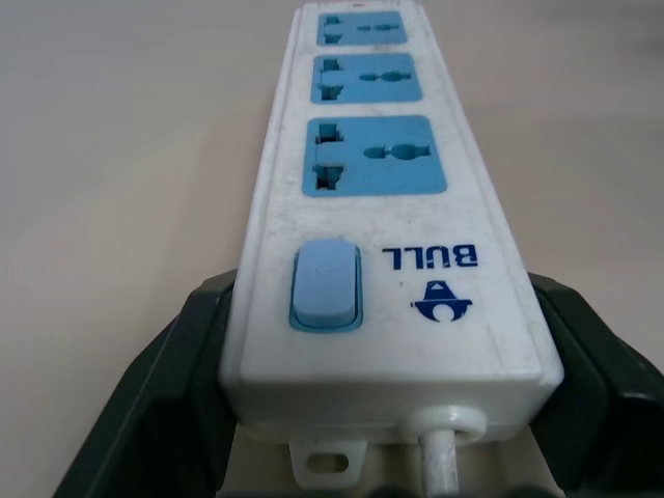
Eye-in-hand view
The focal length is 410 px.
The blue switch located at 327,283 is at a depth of 3in.
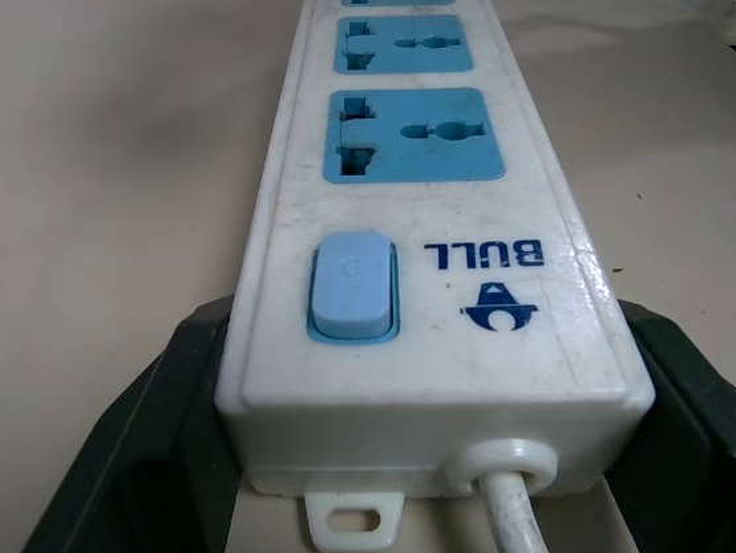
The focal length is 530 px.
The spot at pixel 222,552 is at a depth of 3in.
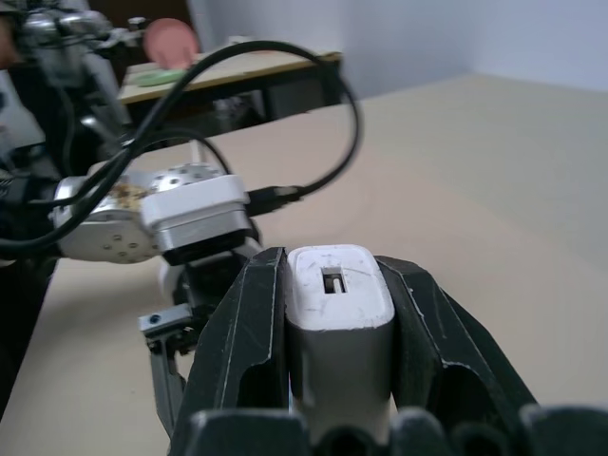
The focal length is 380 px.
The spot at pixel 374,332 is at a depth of 3in.
